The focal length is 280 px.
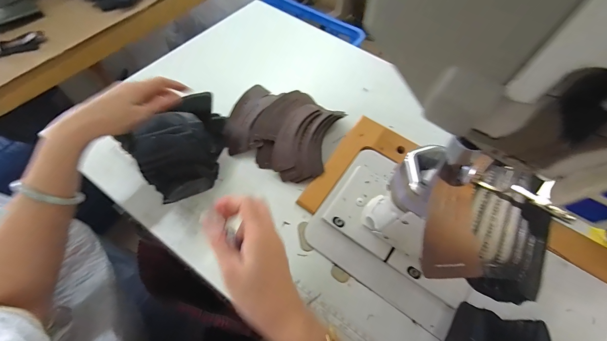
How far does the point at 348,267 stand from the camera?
1.202 ft

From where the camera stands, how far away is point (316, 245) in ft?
1.245

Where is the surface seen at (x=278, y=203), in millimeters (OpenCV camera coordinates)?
(-37, 49, 408)

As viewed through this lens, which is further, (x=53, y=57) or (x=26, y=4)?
(x=26, y=4)

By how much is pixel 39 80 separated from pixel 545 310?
33.62 inches

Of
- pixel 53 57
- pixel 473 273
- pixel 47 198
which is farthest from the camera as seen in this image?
pixel 53 57

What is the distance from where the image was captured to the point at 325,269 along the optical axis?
366 millimetres

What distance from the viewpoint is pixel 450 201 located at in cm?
20.8

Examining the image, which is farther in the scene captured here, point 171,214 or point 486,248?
point 171,214

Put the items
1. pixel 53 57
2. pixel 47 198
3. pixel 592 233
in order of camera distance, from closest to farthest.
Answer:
pixel 47 198 < pixel 592 233 < pixel 53 57

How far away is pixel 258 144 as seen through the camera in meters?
0.439

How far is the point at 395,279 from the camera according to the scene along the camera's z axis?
1.171 ft

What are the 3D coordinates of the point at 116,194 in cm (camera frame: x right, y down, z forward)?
(-27.5, 3.5, 40.6)

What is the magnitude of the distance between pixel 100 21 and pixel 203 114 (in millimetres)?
369

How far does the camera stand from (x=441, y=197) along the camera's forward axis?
0.209 meters

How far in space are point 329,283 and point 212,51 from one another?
0.492 meters

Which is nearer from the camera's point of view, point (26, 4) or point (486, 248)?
point (486, 248)

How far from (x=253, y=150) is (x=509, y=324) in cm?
40.4

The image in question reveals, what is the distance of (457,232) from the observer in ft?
0.643

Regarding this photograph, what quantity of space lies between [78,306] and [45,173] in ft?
0.653

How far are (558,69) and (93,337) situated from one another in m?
0.494

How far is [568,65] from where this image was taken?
0.293ft

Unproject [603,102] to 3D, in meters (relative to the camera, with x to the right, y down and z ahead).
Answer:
(0.097, -0.022, 0.090)
